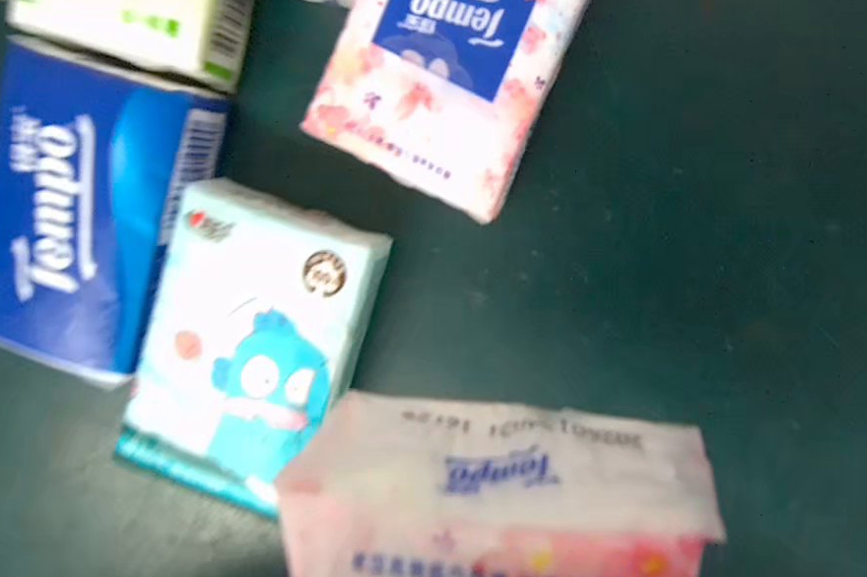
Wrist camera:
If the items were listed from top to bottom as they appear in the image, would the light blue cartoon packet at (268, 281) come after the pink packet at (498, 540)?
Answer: No
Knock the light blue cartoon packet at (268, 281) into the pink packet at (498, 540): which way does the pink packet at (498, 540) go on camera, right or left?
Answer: Right
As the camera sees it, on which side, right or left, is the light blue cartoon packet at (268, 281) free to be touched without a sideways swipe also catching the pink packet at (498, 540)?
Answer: Left
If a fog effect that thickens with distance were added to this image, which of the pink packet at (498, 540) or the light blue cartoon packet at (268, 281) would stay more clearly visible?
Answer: The pink packet
